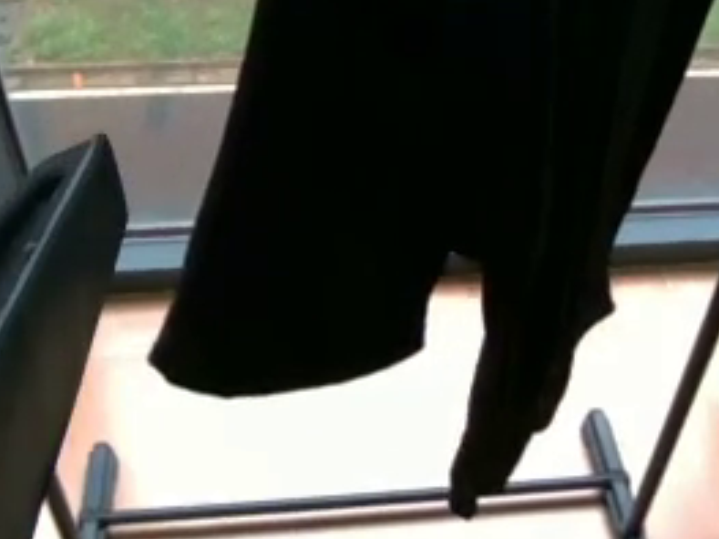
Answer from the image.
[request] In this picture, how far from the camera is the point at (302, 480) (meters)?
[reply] Approximately 1.35 m.
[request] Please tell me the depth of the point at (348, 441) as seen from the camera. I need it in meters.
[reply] It's about 1.40 m away.
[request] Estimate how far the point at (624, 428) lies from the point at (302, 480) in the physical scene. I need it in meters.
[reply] Close to 0.51 m.
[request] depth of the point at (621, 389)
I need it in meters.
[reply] It's 1.47 m away.
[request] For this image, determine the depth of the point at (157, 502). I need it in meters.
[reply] Its depth is about 1.33 m.
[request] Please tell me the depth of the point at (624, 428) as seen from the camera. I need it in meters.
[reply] The camera is 1.42 m from the point at (624, 428).
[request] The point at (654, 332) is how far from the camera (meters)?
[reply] Roughly 1.56 m from the viewpoint.
